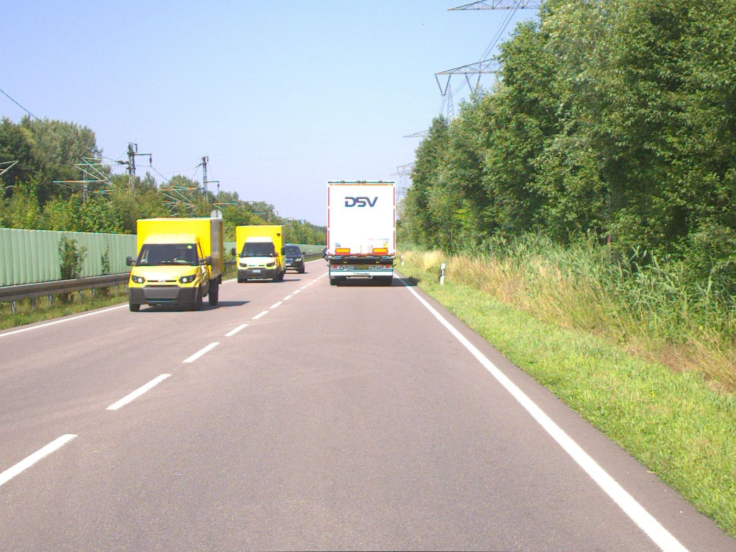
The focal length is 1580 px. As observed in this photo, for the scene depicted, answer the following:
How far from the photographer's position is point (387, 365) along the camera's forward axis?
779 inches

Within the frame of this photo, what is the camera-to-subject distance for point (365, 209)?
58167 millimetres

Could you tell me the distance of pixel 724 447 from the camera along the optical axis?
11194 mm

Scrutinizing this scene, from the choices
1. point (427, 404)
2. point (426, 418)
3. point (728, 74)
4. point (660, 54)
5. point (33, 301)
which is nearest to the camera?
point (426, 418)

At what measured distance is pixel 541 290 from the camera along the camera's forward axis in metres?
38.5

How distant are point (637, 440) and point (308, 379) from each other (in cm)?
661

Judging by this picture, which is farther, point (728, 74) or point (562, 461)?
point (728, 74)

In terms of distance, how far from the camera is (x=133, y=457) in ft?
37.5

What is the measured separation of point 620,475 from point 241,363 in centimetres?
1044

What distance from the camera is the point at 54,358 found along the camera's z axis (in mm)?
21113

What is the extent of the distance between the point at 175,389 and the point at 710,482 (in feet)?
26.2

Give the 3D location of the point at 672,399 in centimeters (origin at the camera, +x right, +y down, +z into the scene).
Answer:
(278, 112, 1437)

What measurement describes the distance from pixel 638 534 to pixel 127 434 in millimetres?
5451

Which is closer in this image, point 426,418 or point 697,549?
point 697,549

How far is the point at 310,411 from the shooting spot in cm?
1457

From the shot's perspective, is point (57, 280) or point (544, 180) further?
point (544, 180)

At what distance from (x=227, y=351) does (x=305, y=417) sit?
27.8ft

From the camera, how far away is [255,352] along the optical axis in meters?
22.2

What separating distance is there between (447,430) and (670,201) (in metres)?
19.3

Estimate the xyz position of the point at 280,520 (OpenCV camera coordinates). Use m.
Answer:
(-0.49, 1.35, 8.80)

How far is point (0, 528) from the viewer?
853cm

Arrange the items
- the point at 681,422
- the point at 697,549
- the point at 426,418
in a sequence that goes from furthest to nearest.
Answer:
1. the point at 426,418
2. the point at 681,422
3. the point at 697,549

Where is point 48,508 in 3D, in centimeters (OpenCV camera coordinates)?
(-186, 134, 918)
